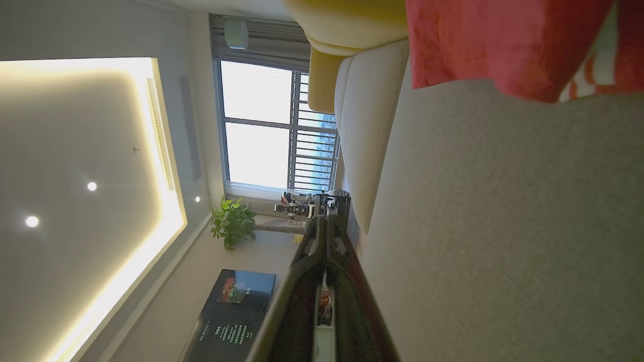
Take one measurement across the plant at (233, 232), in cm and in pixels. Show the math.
Real size ≈ 72.4 cm
Endpoints: (233, 250), (234, 202)
Size in the image = √((234 - 233)² + (250 - 202)²) = 48 px
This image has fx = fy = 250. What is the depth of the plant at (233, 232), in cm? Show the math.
Distance from the camera = focal length · real size / size in the image = 250 · 72.4 / 48 = 377.1 cm
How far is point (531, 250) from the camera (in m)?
0.135
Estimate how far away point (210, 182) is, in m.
4.338
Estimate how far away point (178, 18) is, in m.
2.932
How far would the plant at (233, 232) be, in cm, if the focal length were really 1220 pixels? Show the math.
Distance from the camera = focal length · real size / size in the image = 1220 · 72.4 / 48 = 1840.2 cm
